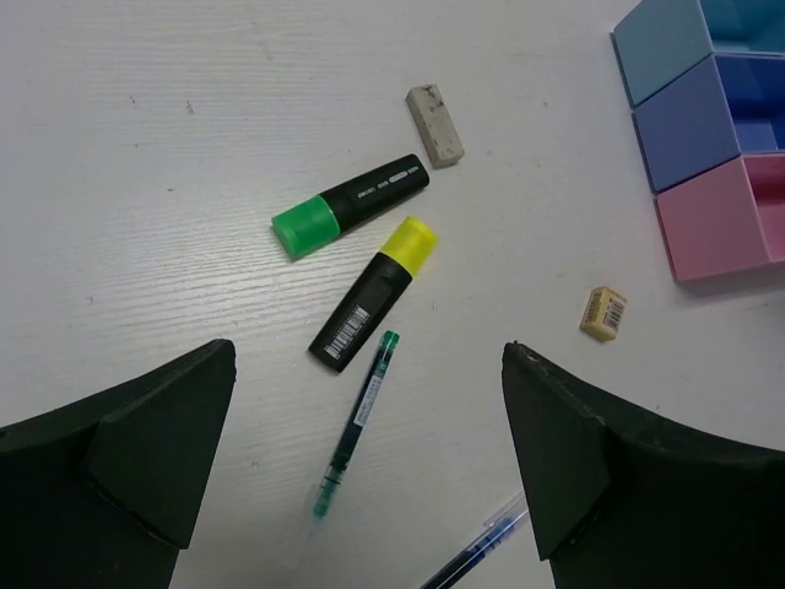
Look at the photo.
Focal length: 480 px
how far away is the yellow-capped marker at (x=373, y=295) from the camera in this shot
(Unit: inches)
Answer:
11.2 in.
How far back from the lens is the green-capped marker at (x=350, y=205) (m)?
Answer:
0.288 m.
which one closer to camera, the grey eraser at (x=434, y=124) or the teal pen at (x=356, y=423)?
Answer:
The teal pen.
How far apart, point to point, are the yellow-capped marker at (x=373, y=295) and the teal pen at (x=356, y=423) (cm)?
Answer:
7.5 cm.
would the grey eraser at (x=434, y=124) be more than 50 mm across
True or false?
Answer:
False.
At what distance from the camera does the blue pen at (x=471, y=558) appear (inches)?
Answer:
11.3 in.
